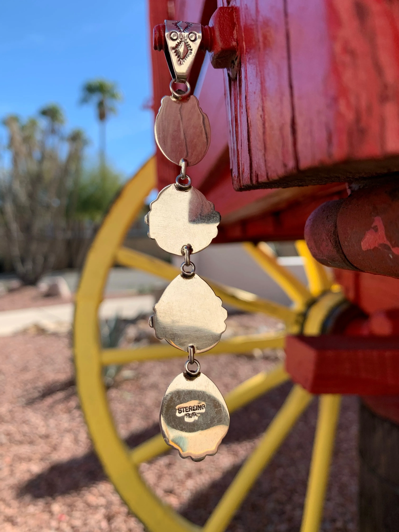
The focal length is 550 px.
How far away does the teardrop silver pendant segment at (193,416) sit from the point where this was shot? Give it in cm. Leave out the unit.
15.1

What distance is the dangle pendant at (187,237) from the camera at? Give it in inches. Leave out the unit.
5.8

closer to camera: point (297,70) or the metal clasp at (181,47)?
point (297,70)

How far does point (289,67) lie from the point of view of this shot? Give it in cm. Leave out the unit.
11.4

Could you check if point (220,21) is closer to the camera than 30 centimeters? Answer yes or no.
Yes

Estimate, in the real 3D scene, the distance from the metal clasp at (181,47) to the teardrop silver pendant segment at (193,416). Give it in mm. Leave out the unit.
96

